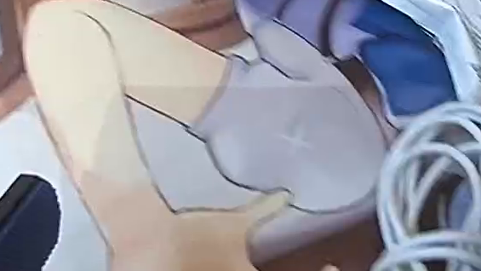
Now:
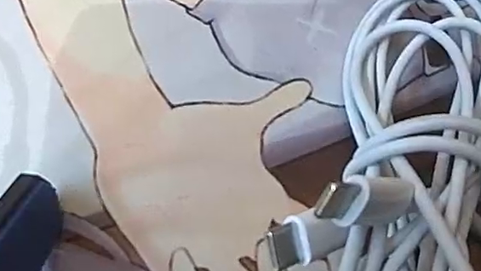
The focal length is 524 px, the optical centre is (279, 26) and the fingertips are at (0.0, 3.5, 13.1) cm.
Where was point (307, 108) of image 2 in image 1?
[288, 214]
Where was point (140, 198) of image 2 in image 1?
out of view
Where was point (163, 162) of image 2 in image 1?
[166, 259]
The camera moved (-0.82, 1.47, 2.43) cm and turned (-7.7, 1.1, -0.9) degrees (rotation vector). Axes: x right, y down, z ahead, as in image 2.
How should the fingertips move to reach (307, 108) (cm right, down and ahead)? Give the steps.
Same point in image 1: (288, 214)
Lens distortion: small
Corrected for the turn = (288, 214) rotated by (7.7, -1.1, 0.9) degrees = (275, 138)
Parallax in x = 275 − 307 = -32 px
Pixels from centre = 275 − 279 = -4 px
Depth = (focal length × move right − pixels from centre × move ahead) / parallax = (524 × (-0.82) − (-4) × 2.43) / (-32) = (-429.68 − (-9.72)) / (-32) = -419.96 / (-32) = 13.1 cm
Right of the camera = (x − centre x) × depth / focal length = (307 − 279) × 13.1 / 524 = 0.7 cm
Down from the camera = (y − centre y) × depth / focal length = (108 − 26) × 13.1 / 524 = 2.1 cm
Offset = (right, down, depth) − fingertips = (0.7, 2.1, 13.1) − (0.0, 3.5, 13.1) = (0.7, -1.4, 0.0) cm
Would closing now pinch that exact spot? maybe
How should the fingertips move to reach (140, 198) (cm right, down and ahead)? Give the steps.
Same point in image 1: out of view, so can't triangulate
Depth ≈ 11.7 cm
Right of the camera ≈ -3.3 cm
Down from the camera ≈ 4.1 cm
Offset = (right, down, depth) − fingertips = (-3.3, 4.1, 11.7) − (0.0, 3.5, 13.1) = (-3.3, 0.6, -1.4) cm
Would closing now pinch that exact spot? maybe
